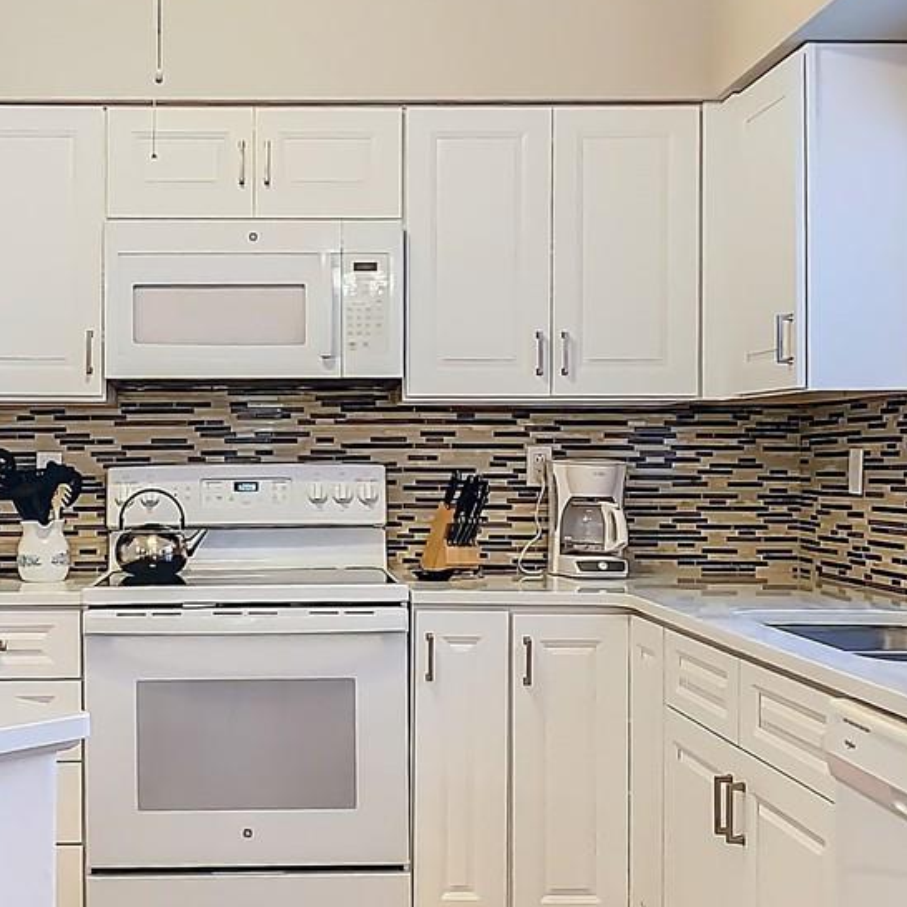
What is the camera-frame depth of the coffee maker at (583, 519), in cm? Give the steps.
Edge pixels: (588, 458), (588, 579)
True size across the line of sight ≈ 30.4 cm
Size in pixels = 579 - 458 = 121 px
Focal length ≈ 1440 px
Depth = focal length · true size / size in pixels = 1440 · 30.4 / 121 = 361.8 cm
